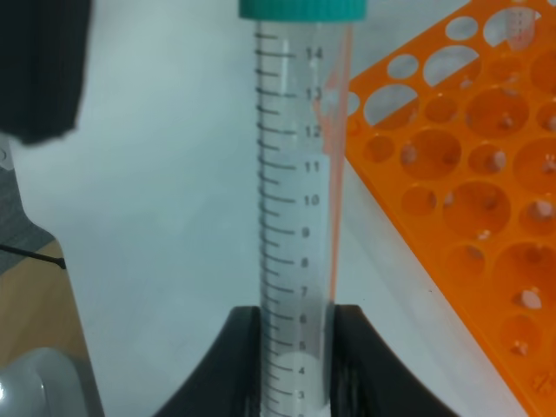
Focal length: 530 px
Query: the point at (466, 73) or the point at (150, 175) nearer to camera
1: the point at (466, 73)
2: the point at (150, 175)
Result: 1
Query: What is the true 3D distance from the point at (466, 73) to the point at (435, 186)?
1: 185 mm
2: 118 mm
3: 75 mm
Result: 3
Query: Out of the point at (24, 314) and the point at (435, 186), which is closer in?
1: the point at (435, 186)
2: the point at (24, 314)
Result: 1
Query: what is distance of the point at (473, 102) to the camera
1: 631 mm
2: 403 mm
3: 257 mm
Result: 3
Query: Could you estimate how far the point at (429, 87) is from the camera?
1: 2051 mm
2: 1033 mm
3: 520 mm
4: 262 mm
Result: 4
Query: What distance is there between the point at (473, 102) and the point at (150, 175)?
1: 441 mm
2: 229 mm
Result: 2
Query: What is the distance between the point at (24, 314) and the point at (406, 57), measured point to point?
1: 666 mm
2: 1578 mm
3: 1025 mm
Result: 2
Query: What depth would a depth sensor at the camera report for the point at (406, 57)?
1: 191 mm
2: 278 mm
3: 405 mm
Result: 2
